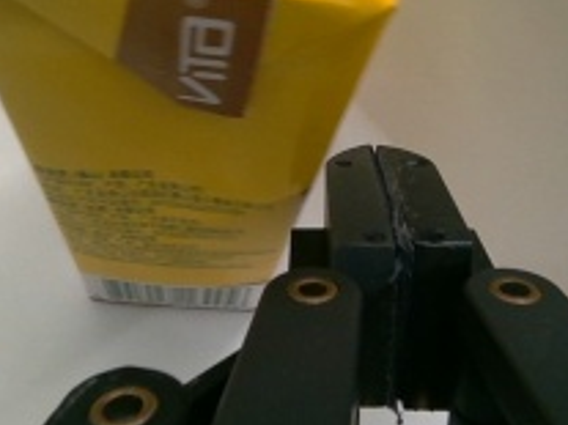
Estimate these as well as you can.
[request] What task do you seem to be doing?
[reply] Probably reaching for a yellow drink carton.
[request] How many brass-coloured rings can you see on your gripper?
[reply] There are three brass-coloured rings in view.
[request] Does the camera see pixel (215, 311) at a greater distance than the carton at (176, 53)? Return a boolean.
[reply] true
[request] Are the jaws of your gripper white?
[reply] No, they're black.
